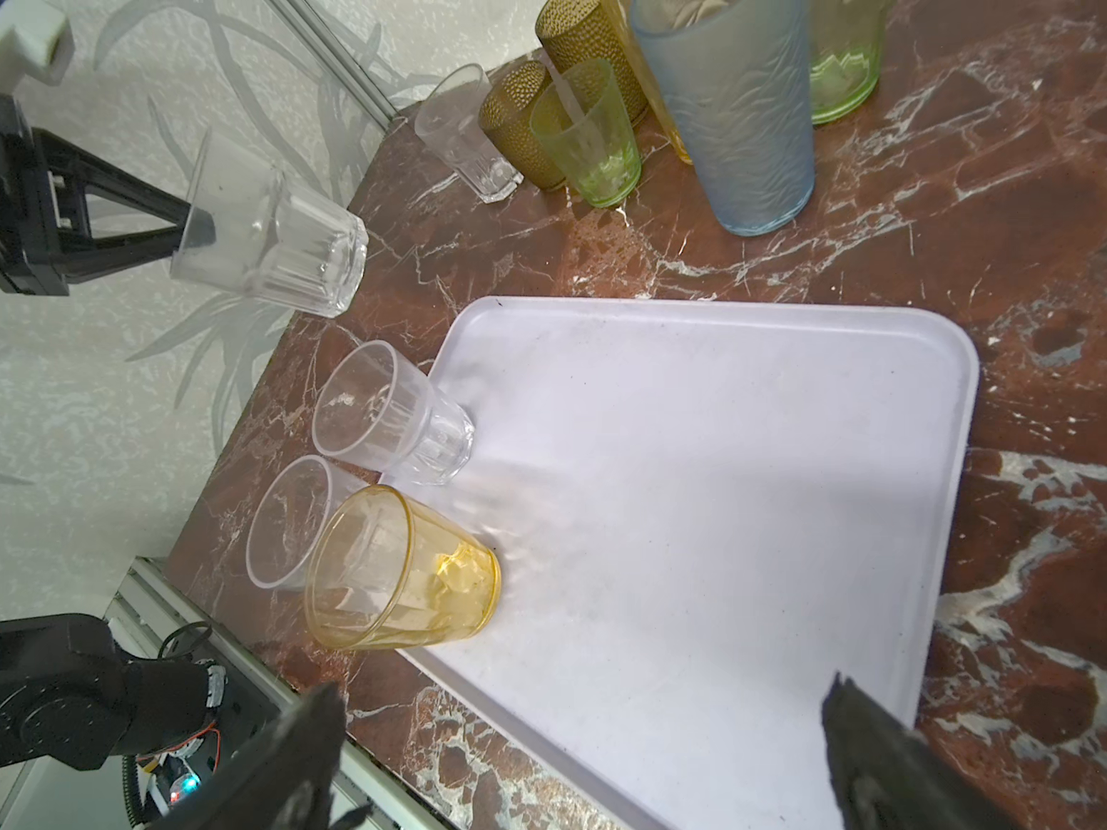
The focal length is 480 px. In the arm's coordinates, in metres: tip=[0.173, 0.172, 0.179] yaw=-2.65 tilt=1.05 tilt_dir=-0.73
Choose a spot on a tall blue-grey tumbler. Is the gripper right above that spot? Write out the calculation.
Tall blue-grey tumbler: pixel (726, 55)
Spot straight below the gripper: (758, 706)
Offset right in the picture ≈ 0.056 m, after correcting for the viewing angle (in raw pixels, the point is left of the landing spot)
Offset up in the picture ≈ 0.259 m
Picture right, in the arm's axes = (cos(yaw), sin(yaw)) = (cos(-2.65), sin(-2.65)) = (-0.882, -0.472)
Picture up, in the arm's axes = (-sin(yaw), cos(yaw)) = (0.472, -0.882)
Move = offset right · picture right + offset up · picture up = 0.056 · (-0.882, -0.472) + 0.259 · (0.472, -0.882) = (0.073, -0.255) m
Goal = tip + move = (0.173, 0.172) + (0.073, -0.255) = (0.246, -0.083) m
Length of the move = √(0.073² + (-0.255)²) = 0.265 m
Lined up (within 0.02 m)? 0.265 ≥ 0.02, so no
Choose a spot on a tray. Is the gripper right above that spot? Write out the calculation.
Tray: pixel (707, 483)
Spot straight below the gripper: (758, 706)
Offset right in the picture ≈ -0.010 m
Offset up in the picture ≈ 0.107 m
Picture right, in the arm's axes = (cos(yaw), sin(yaw)) = (cos(-2.65), sin(-2.65)) = (-0.882, -0.472)
Picture up, in the arm's axes = (-sin(yaw), cos(yaw)) = (0.472, -0.882)
Move = offset right · picture right + offset up · picture up = -0.010 · (-0.882, -0.472) + 0.107 · (0.472, -0.882) = (0.059, -0.090) m
Goal = tip + move = (0.173, 0.172) + (0.059, -0.090) = (0.232, 0.082) m
Length of the move = √(0.059² + (-0.090)²) = 0.108 m
Lined up (within 0.02 m)? 0.108 ≥ 0.02, so no
